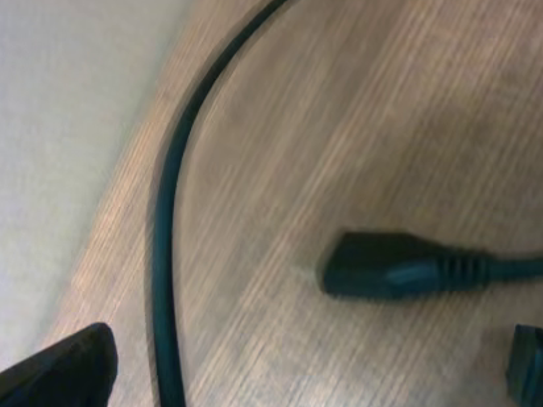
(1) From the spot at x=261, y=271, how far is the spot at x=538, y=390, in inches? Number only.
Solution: 3.8
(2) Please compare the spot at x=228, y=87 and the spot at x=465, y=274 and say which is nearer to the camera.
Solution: spot at x=465, y=274
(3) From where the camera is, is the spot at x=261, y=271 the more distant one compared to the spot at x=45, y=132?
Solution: No.
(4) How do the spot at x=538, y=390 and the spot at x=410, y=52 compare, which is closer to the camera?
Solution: spot at x=538, y=390
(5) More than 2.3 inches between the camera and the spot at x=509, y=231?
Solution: Yes.
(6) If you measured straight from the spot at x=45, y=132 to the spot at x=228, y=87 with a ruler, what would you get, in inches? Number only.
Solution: 3.4
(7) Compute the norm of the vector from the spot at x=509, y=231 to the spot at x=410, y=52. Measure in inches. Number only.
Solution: 2.7
